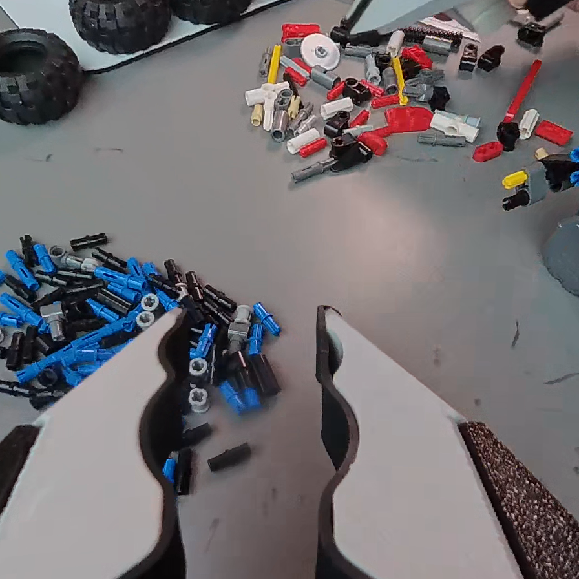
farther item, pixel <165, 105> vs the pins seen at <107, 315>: pixel <165, 105>
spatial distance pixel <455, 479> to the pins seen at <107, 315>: 16.8 centimetres
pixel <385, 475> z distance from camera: 8.0 centimetres
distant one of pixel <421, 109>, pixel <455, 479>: pixel <421, 109>
